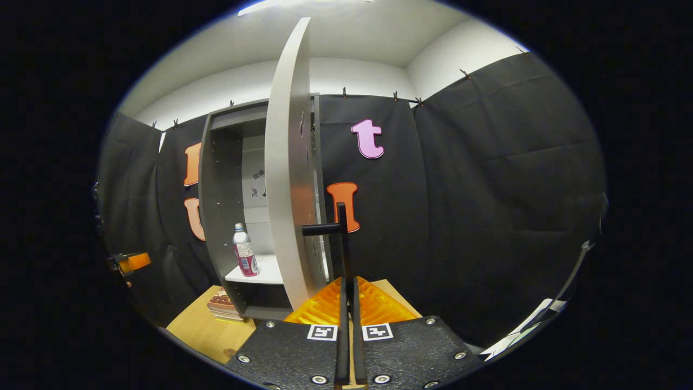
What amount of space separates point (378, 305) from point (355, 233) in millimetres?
975

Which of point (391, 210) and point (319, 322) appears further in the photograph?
point (391, 210)

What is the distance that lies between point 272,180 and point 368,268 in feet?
3.653

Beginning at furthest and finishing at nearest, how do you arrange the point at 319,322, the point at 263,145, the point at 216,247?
1. the point at 263,145
2. the point at 216,247
3. the point at 319,322

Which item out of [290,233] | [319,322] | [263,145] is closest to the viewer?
[319,322]

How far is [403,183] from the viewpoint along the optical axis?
1.111 meters

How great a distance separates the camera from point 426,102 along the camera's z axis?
1.073 metres

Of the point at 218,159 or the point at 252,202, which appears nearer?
the point at 218,159

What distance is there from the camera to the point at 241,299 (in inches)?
19.93

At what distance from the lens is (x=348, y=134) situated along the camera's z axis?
105.2cm

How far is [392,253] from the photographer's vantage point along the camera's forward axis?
1081 millimetres

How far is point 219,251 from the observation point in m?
0.477

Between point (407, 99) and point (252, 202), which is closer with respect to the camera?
point (252, 202)

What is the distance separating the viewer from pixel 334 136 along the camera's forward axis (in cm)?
103.3

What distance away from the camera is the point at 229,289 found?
45.6 centimetres

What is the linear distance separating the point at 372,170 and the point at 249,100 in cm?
106.5

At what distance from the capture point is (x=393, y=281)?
1079mm

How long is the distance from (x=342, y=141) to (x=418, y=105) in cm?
79.4

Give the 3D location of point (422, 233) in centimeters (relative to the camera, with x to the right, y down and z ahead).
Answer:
(52.4, 27.2, 112.2)

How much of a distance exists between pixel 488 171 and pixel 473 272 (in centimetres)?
67.0

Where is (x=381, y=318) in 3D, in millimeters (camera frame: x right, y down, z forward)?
(18, 73, 72)

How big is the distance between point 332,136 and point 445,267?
1.264 m

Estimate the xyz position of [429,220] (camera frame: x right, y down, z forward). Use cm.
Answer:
(59.6, 17.9, 116.2)
